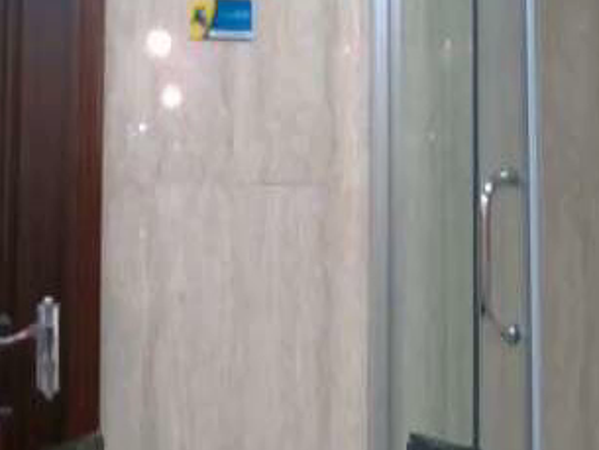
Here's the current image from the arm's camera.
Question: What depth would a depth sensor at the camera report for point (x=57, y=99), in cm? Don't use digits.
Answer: one hundred twenty-two centimetres

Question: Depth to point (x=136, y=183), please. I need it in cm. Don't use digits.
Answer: one hundred fifteen centimetres

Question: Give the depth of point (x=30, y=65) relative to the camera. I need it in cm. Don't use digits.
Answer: one hundred twenty-two centimetres

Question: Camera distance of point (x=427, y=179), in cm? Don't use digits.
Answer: one hundred eighteen centimetres

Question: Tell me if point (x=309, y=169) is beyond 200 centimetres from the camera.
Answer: no

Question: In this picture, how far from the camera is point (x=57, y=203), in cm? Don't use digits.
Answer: one hundred twenty-one centimetres

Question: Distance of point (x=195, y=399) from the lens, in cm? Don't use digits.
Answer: one hundred sixteen centimetres

